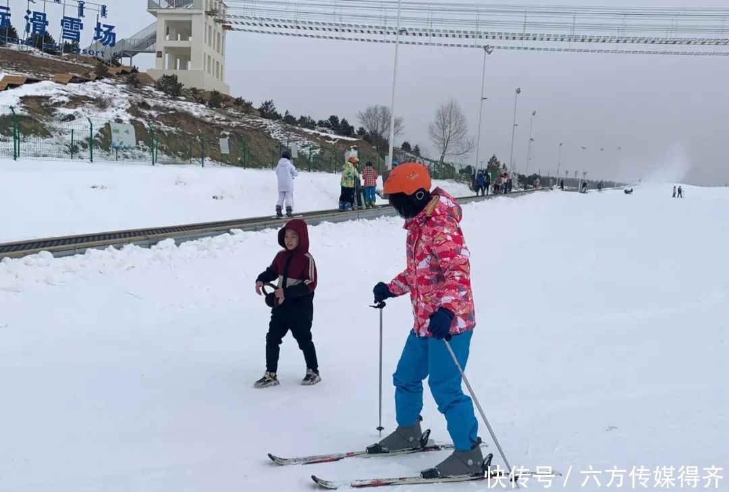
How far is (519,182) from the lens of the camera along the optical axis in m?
79.1

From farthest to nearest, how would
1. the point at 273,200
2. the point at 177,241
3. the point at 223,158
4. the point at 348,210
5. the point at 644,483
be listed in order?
1. the point at 223,158
2. the point at 273,200
3. the point at 348,210
4. the point at 177,241
5. the point at 644,483

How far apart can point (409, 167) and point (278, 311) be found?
7.62 ft

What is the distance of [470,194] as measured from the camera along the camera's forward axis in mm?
49188

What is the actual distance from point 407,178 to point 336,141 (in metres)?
44.0

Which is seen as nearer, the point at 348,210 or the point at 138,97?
the point at 348,210

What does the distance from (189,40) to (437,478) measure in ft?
172

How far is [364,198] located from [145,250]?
12.4 meters

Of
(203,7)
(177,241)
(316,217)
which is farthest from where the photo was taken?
(203,7)

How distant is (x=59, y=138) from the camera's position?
2409 cm

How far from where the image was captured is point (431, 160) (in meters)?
50.1

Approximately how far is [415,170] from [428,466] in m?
1.95

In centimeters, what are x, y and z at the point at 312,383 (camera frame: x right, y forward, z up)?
(-50, 586, -131)

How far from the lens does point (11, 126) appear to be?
21906 mm

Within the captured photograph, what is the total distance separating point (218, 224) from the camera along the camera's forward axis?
15.0 m

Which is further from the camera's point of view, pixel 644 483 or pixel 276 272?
pixel 276 272

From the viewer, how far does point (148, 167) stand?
2245cm

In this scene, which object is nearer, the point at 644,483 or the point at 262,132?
the point at 644,483

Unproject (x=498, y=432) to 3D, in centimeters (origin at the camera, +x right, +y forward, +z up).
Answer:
(104, 476, -145)

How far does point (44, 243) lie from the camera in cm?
1031

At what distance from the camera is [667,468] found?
12.9 ft

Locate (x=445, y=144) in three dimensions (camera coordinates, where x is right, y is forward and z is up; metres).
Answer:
(8.50, 63.97, 10.65)

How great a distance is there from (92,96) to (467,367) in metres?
31.8
